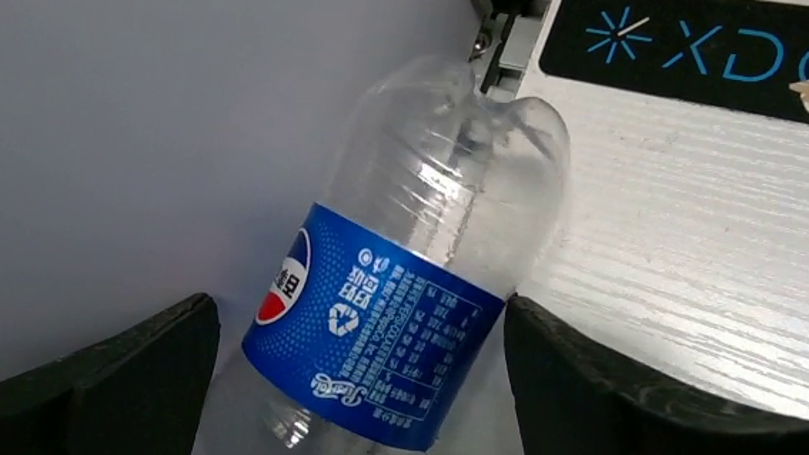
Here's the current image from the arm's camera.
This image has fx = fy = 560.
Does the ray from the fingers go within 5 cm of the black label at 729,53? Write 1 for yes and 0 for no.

0

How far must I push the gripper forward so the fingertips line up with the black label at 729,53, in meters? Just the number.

0.059

